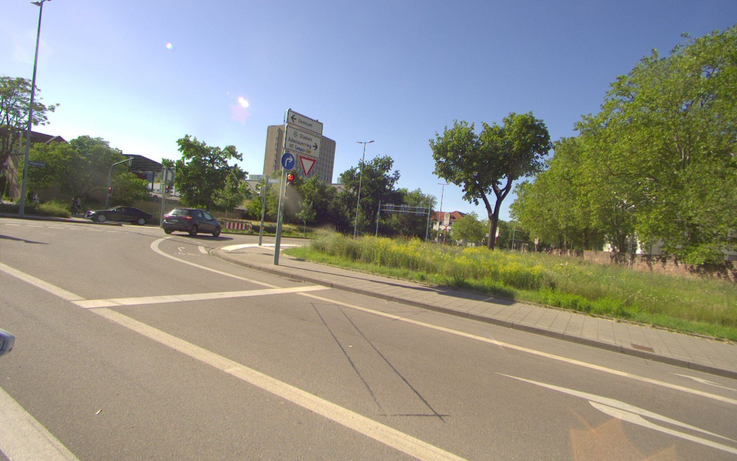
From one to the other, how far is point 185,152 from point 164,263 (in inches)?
1870

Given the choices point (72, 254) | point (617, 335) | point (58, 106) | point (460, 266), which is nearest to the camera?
point (617, 335)

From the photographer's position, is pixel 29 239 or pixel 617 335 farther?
pixel 29 239

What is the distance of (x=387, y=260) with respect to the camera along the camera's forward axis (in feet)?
50.2

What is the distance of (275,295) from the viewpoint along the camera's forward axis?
8564 millimetres

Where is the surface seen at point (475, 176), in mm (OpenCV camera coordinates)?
(7369, -4310, 26484)

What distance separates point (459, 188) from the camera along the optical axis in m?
27.2

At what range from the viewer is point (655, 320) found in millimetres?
9672

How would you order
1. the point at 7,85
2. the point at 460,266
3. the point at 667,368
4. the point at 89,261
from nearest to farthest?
the point at 667,368 → the point at 89,261 → the point at 460,266 → the point at 7,85

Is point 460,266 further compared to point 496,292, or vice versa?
point 460,266

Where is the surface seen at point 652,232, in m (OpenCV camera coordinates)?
(24.61, -0.72, 32.99)

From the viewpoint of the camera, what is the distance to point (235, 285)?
9.19 meters

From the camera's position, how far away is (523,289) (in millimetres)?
12496

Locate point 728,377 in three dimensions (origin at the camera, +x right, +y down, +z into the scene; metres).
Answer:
(6.10, 2.23, 6.45)

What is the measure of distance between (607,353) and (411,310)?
391 centimetres

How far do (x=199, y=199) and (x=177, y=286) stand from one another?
46939 mm

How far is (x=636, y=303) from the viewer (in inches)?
410

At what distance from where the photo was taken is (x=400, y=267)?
1491cm

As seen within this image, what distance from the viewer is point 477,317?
8.67 meters

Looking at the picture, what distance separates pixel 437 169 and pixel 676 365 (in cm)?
2195

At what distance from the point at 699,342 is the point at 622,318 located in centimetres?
158

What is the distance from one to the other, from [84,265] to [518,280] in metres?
12.5

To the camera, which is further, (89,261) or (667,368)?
(89,261)
